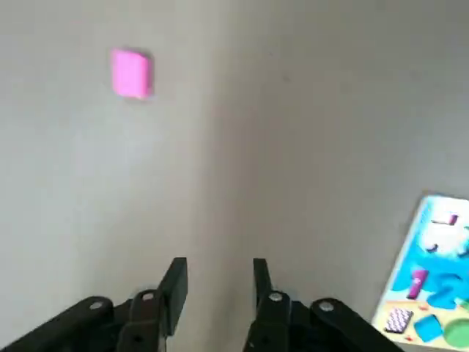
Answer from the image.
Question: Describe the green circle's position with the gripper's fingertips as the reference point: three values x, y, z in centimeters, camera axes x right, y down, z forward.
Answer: [26.1, 12.1, 16.8]

